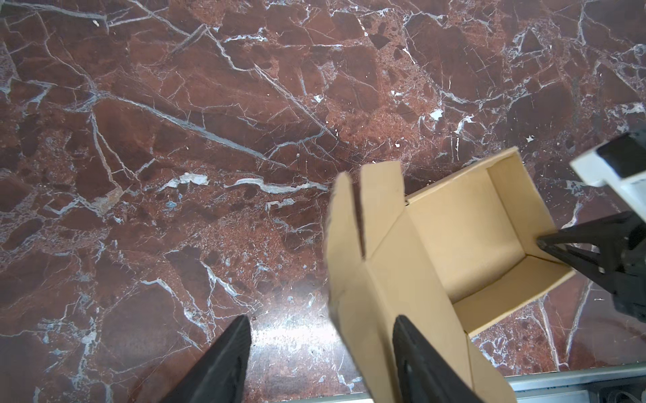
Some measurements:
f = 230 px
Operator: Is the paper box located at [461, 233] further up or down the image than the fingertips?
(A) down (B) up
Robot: B
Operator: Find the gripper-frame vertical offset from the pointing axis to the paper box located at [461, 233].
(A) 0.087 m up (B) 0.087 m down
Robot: B
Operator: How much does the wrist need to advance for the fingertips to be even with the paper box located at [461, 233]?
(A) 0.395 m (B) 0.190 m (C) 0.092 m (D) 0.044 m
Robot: B
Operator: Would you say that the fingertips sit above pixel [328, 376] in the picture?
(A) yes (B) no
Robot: A
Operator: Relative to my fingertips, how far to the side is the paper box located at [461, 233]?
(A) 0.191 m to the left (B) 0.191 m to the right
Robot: B
